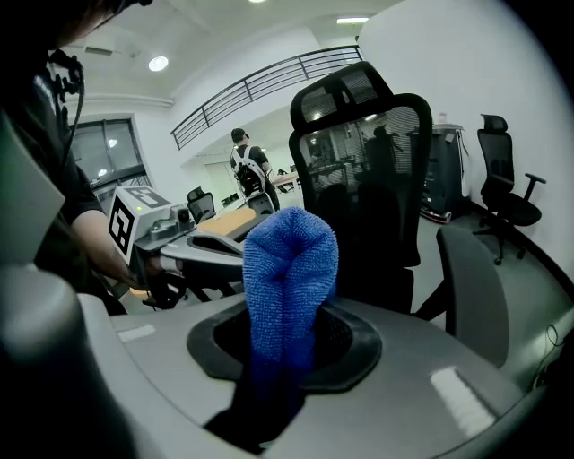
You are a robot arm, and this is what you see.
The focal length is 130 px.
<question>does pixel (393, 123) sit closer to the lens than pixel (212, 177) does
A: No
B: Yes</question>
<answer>B: Yes</answer>
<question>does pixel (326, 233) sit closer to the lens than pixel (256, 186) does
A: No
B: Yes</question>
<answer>B: Yes</answer>
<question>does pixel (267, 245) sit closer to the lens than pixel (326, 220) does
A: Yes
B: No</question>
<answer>A: Yes</answer>
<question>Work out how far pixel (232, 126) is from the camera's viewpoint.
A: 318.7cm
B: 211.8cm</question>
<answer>A: 318.7cm</answer>
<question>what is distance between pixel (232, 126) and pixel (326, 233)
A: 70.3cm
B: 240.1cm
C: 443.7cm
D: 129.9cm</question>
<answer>C: 443.7cm</answer>
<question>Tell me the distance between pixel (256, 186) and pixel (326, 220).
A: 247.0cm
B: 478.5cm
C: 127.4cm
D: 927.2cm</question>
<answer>C: 127.4cm</answer>
